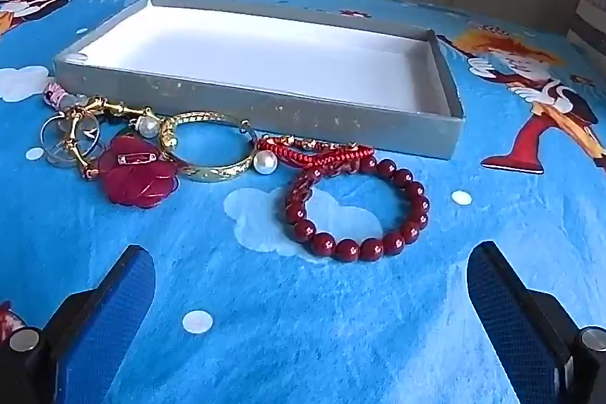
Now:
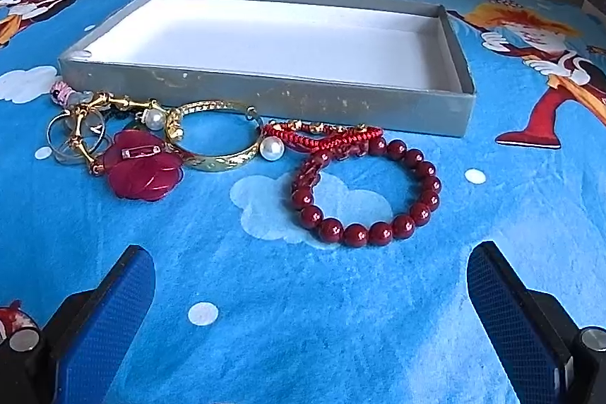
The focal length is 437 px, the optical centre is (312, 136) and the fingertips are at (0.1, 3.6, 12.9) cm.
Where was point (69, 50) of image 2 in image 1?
[64, 52]
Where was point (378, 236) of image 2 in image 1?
[369, 251]
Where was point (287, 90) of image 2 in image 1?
[280, 105]
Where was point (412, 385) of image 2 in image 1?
[402, 396]
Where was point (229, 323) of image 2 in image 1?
[223, 333]
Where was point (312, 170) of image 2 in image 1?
[305, 185]
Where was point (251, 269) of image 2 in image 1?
[243, 280]
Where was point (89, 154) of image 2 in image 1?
[82, 158]
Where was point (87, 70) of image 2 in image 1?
[81, 74]
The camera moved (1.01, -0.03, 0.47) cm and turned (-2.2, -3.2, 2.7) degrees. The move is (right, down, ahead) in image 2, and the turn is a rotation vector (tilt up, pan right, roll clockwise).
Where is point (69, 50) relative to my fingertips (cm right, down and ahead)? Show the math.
Same point in image 1: (64, 52)
Lens distortion: too large to triangulate
Depth ≈ 28.6 cm
Right of the camera ≈ -18.2 cm
Down from the camera ≈ -6.4 cm
Offset = (right, down, depth) - fingertips = (-18.2, -6.4, 28.6) - (0.1, 3.6, 12.9) = (-18.3, -10.0, 15.7) cm
If I closed now, would that point be between the fingertips? no
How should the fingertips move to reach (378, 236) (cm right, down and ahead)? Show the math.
Same point in image 1: (369, 251)
Lens distortion: small
Corrected for the turn = (369, 251) rotated by (2.2, 3.2, -2.7) degrees = (398, 231)
Shift in x = 398 - 378 = 20 px
Pixels from centre = 398 - 312 = 86 px
Depth = (focal length · move right - pixels from centre · move ahead) / shift = (437 · 1.01 - 86 · 0.47) / 20 = (441.37 - 40.42) / 20 = 400.95 / 20 = 20.0 cm
Right of the camera = (x - centre x) · depth / focal length = (378 - 312) · 20.0 / 437 = 3.0 cm
Down from the camera = (y - centre y) · depth / focal length = (236 - 136) · 20.0 / 437 = 4.6 cm
Offset = (right, down, depth) - fingertips = (3.0, 4.6, 20.0) - (0.1, 3.6, 12.9) = (2.9, 1.0, 7.1) cm
If I closed now, would that point be between the fingertips? no
